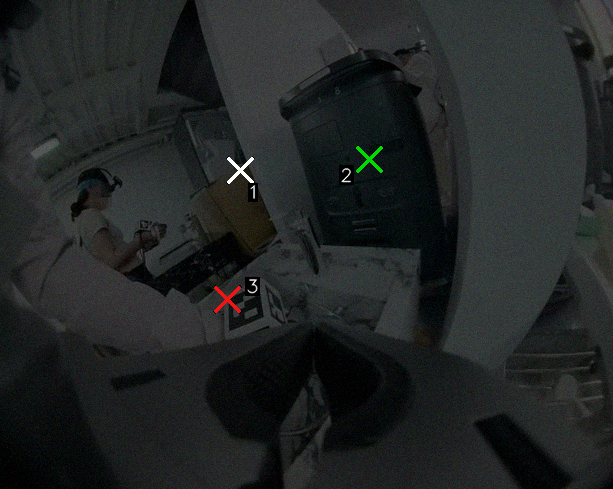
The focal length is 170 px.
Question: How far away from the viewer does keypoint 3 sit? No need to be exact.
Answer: The depth is 22 centimeters.

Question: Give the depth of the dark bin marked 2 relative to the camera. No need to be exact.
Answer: That's 53 centimeters.

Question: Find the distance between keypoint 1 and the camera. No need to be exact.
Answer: Its depth is about 81 centimeters.

